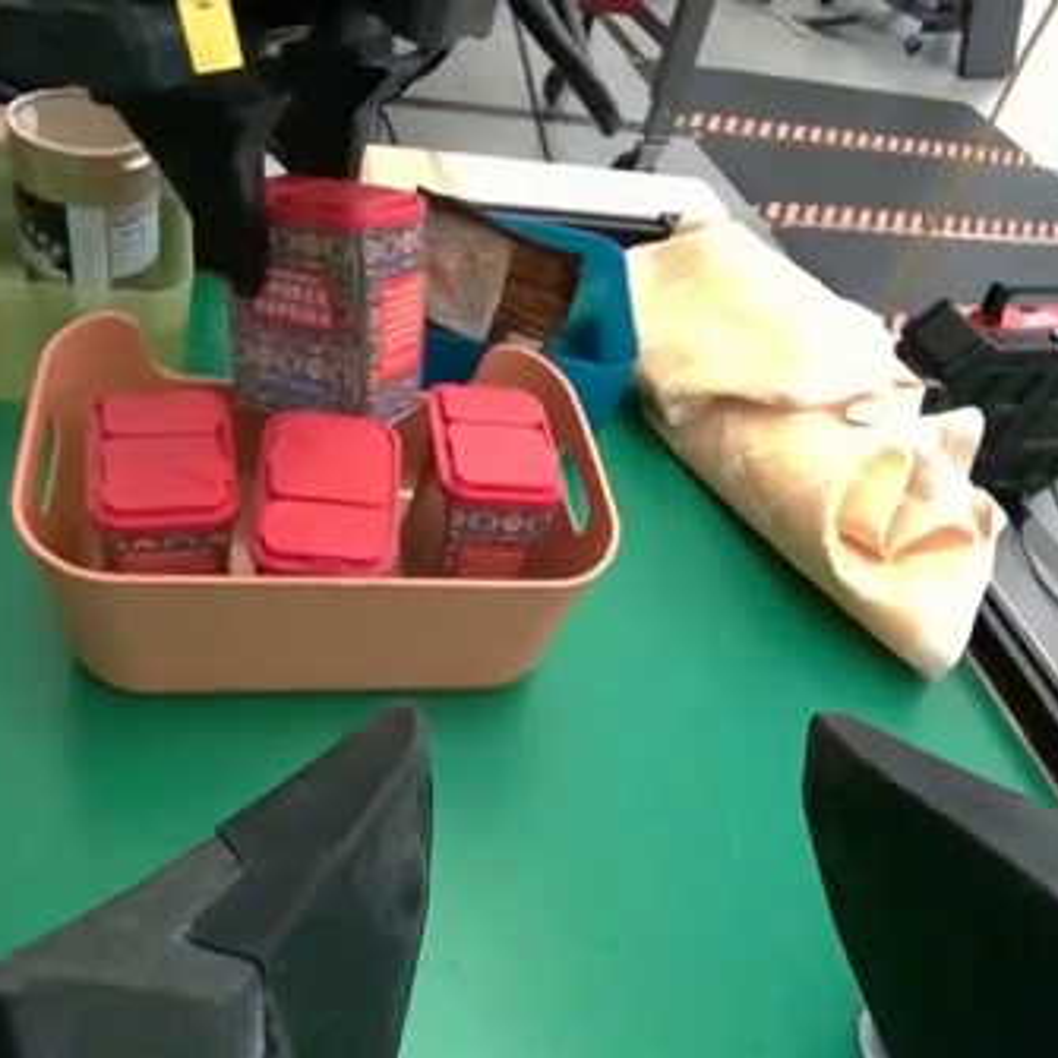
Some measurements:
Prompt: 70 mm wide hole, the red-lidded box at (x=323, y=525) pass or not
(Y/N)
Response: Y

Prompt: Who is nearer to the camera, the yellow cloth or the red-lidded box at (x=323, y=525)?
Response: red-lidded box

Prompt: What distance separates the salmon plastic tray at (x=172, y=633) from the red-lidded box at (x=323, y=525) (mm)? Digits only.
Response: 61

